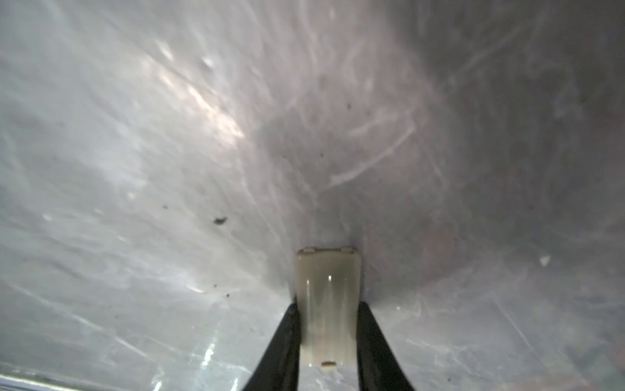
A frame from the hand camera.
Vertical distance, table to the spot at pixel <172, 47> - 0 millimeters.
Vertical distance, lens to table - 55 millimeters.
